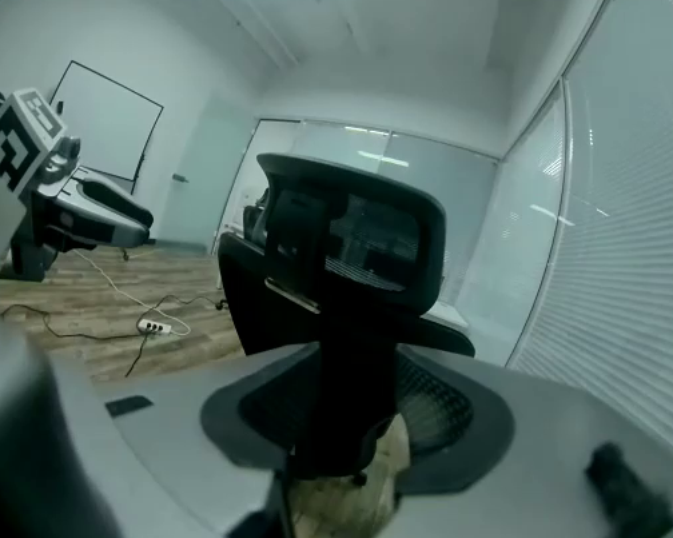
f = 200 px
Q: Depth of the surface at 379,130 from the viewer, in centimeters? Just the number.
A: 204.7
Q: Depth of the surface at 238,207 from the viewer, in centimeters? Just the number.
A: 289.3
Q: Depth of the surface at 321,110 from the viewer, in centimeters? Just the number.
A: 231.9
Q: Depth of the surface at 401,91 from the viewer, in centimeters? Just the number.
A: 190.6
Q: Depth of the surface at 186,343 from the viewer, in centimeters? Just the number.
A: 127.4
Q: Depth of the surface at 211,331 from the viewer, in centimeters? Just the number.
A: 152.4
